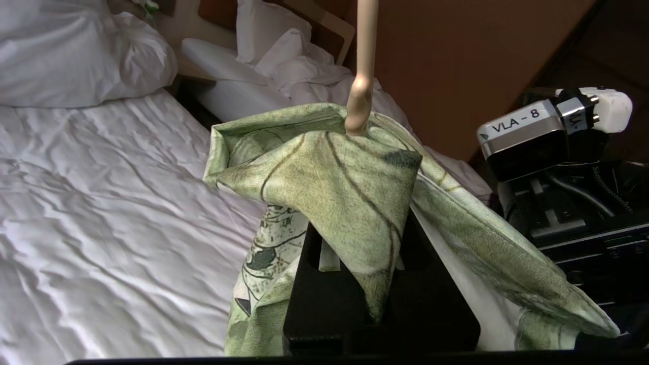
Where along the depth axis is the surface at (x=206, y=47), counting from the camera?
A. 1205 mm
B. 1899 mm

B. 1899 mm

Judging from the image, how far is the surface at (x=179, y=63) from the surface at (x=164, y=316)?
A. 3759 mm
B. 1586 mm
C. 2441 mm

B. 1586 mm

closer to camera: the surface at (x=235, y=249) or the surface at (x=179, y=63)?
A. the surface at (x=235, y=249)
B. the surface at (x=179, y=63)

A. the surface at (x=235, y=249)

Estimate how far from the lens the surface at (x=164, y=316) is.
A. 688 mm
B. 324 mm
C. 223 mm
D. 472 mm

D. 472 mm

